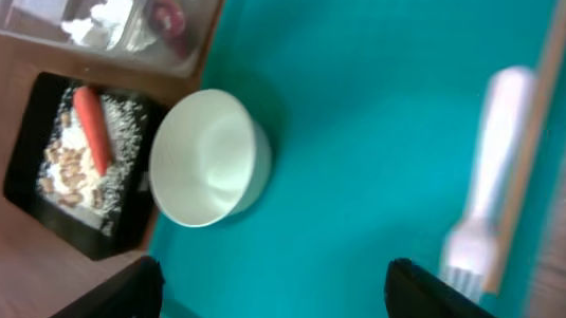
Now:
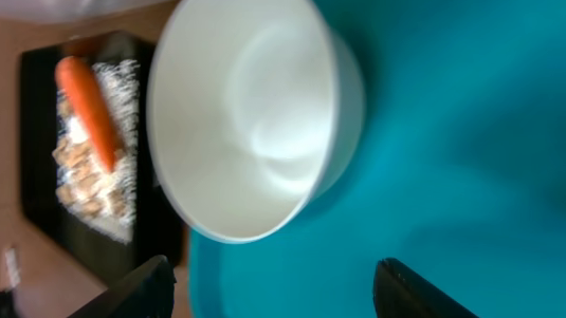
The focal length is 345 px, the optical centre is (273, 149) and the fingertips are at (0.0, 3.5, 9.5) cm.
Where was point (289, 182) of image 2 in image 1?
[222, 202]
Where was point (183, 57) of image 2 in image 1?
[177, 125]
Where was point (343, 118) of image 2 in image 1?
[255, 174]
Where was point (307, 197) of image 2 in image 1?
[230, 210]
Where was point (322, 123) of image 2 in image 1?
[244, 174]
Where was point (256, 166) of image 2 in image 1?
[206, 190]
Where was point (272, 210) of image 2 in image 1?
[210, 214]
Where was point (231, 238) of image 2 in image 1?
[186, 222]
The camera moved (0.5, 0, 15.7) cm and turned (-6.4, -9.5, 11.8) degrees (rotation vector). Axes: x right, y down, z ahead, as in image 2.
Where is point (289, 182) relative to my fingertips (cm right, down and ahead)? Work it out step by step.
In image 1: (222, 202)
Lens distortion: small, but the point shifts too little to triangulate reliably
Depth by eye ≈ 18.3 cm
Right of the camera = (x - centre x) · depth / focal length = (289 - 273) · 18.3 / 345 = 0.8 cm
Down from the camera = (y - centre y) · depth / focal length = (182 - 149) · 18.3 / 345 = 1.8 cm
From the fingertips = (right, down, depth) - fingertips = (0.8, 1.8, 18.3) - (0.0, 3.5, 9.5) = (0.8, -1.7, 8.8) cm
Between the fingers? no
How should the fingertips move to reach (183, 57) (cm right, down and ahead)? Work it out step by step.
In image 1: (177, 125)
Lens distortion: small
Without the rotation = (177, 125) rotated by (6.4, 9.5, -11.8) degrees = (229, 101)
Disparity in x = 229 - 183 = 46 px
Pixels from centre = 229 - 273 = -44 px
Depth = (focal length · move right - pixels from centre · move ahead) / disparity = (345 · 0.5 - (-44) · 15.7) / 46 = (172.5 - (-690.8)) / 46 = 863.3 / 46 = 18.8 cm
Right of the camera = (x - centre x) · depth / focal length = (183 - 273) · 18.8 / 345 = -4.9 cm
Down from the camera = (y - centre y) · depth / focal length = (57 - 149) · 18.8 / 345 = -5.0 cm
From the fingertips = (right, down, depth) - fingertips = (-4.9, -5.0, 18.8) - (0.0, 3.5, 9.5) = (-4.9, -8.5, 9.3) cm
Between the fingers? no
